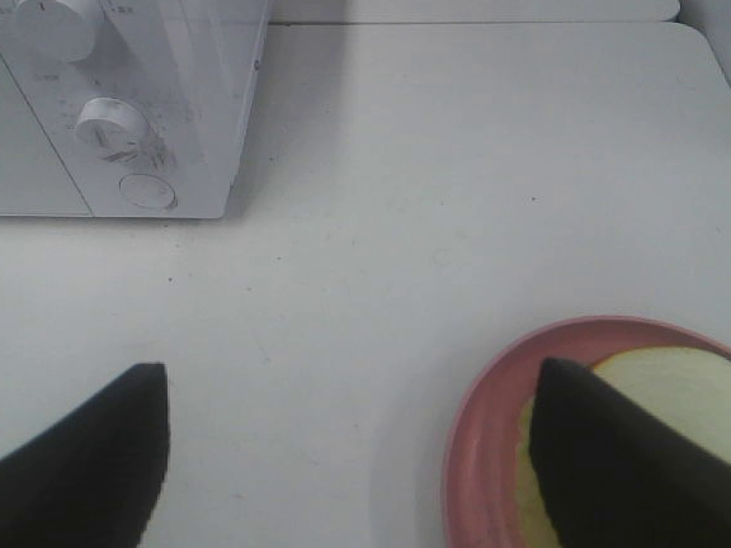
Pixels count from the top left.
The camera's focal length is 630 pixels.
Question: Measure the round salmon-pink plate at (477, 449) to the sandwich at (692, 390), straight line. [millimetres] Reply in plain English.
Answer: Somewhere around 113 mm.

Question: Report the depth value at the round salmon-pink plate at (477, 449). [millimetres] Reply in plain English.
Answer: The camera is 354 mm from the round salmon-pink plate at (477, 449).

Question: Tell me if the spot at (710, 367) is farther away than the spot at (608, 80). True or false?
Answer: False

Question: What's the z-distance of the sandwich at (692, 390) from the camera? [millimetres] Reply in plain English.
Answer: Estimated at 334 mm.

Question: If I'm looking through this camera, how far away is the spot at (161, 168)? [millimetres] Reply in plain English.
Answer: Looks like 396 mm.

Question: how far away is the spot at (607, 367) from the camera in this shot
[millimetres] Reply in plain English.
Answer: Maybe 336 mm.

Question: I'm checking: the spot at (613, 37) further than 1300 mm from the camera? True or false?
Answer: False

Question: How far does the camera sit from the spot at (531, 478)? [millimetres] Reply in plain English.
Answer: Close to 334 mm.

